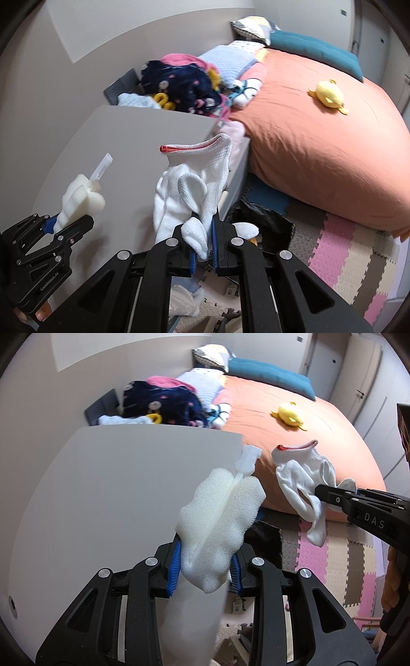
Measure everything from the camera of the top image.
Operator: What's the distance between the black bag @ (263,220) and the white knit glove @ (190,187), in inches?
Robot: Just about 26.5 in.
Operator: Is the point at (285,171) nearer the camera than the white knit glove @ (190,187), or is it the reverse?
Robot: It looks like the white knit glove @ (190,187) is nearer.
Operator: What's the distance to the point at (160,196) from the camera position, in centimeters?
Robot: Roughly 14.0 cm.
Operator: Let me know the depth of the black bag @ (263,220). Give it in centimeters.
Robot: 69.1 cm from the camera.
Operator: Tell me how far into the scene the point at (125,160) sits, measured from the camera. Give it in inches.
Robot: That's 11.2 in.
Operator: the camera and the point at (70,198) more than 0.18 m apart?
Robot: No.
